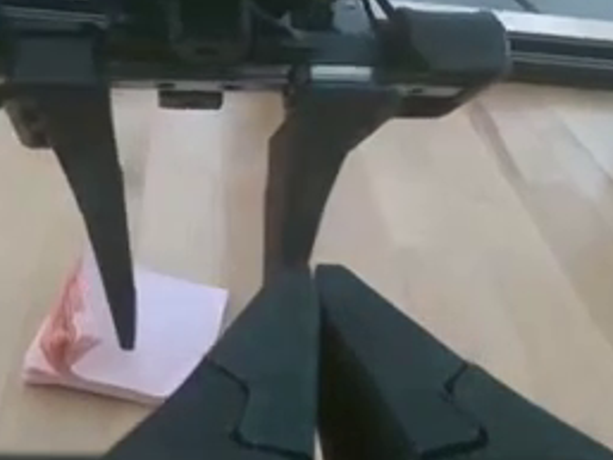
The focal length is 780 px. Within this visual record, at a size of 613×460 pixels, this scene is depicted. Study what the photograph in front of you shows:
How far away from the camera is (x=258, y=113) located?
1.799 ft

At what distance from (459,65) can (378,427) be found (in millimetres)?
167

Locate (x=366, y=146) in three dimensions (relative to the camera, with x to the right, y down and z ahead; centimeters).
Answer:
(3.9, -5.8, 53.2)

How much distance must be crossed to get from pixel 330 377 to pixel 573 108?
60.0 cm

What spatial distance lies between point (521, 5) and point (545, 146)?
9.756ft

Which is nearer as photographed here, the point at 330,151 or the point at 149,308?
the point at 330,151

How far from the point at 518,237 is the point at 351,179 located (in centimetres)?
10.5

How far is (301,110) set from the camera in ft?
0.725

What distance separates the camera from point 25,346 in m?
0.330

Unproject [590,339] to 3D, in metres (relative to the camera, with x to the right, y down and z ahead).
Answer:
(0.138, 0.053, 0.399)

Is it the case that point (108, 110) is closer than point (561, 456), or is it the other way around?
point (561, 456)

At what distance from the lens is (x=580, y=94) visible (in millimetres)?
664

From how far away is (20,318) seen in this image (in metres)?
0.343

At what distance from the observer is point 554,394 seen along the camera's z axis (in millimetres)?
362

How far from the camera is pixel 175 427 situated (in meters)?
0.063

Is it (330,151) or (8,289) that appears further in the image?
(8,289)

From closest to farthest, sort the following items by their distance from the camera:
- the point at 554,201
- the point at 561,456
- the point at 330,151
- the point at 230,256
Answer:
1. the point at 561,456
2. the point at 330,151
3. the point at 230,256
4. the point at 554,201

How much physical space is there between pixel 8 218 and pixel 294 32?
247mm

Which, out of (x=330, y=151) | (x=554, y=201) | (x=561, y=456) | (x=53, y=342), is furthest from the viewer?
(x=554, y=201)

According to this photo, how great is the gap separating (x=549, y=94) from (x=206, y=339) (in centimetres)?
42.7

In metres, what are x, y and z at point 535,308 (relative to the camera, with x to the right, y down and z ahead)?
(0.116, 0.040, 0.413)

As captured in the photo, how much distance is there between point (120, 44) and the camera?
8.25 inches

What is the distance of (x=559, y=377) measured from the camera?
37.2 centimetres
